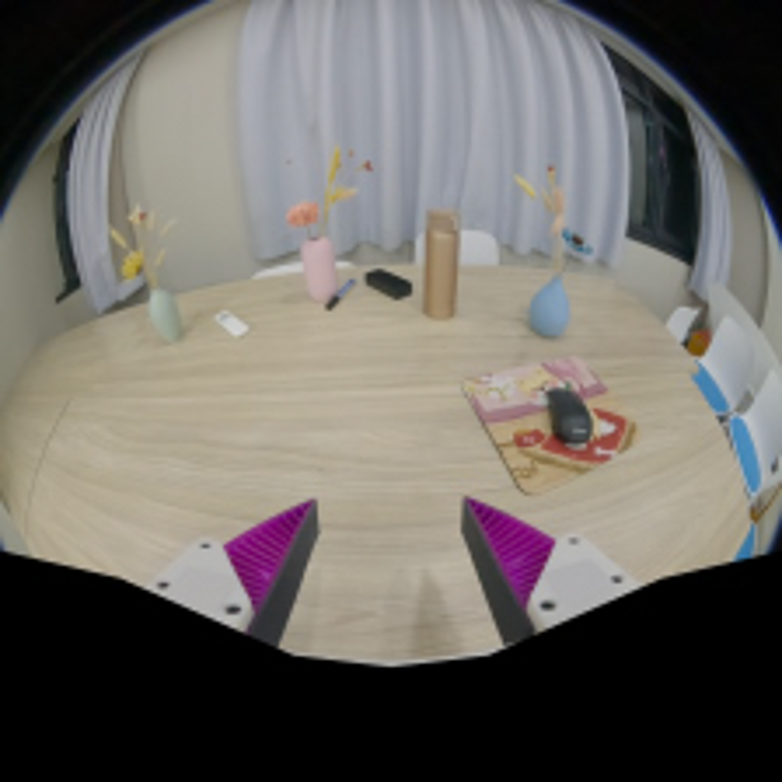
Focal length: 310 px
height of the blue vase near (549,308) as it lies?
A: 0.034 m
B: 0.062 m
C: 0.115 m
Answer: C
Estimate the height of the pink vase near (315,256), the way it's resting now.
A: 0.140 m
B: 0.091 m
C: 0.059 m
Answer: A
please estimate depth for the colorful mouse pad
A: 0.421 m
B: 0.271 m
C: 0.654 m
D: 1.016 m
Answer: A
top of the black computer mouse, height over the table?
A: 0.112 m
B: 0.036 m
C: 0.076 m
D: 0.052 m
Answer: B
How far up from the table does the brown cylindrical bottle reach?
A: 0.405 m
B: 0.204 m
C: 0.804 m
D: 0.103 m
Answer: B
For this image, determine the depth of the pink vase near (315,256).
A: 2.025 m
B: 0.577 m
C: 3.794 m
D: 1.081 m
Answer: B
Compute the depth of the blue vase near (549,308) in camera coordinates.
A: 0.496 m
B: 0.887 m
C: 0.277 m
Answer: A
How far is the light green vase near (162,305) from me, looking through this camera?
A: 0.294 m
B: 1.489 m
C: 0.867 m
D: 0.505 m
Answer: D
